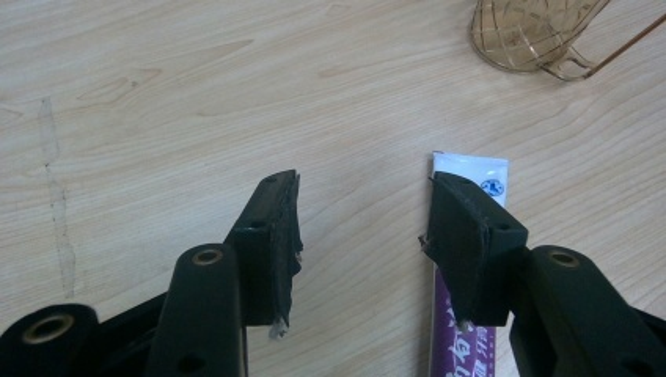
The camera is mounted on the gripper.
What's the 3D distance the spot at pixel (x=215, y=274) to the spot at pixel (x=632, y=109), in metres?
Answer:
Close to 0.302 metres.
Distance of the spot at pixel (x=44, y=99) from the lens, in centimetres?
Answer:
Somewhere near 24.6 centimetres.
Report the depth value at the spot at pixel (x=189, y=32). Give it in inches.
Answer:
I'd say 10.6 inches.
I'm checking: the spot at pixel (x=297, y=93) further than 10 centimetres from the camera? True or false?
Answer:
True.
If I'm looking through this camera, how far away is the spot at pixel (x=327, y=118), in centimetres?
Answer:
23.8 centimetres.
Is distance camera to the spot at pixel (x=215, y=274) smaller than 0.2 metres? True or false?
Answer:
True.
